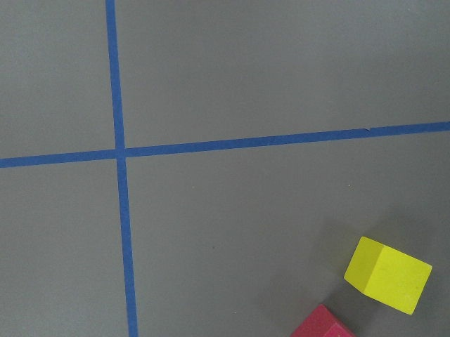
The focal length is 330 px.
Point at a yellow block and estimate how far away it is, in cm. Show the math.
Position in the image: (388, 275)
Opposite edges: (376, 299), (397, 250)
Size in pixels = sqrt((397 - 376)**2 + (299 - 250)**2) = 53 px
Physical size ~ 4.9 cm
Distance from the camera = focal length * physical size / size in pixels = 330 * 4.9 / 53 = 30.5 cm
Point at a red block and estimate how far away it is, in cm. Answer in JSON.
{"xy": [320, 323], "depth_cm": 32.0}
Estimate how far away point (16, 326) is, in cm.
34.9
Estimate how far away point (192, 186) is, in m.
0.353
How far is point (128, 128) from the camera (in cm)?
35.5
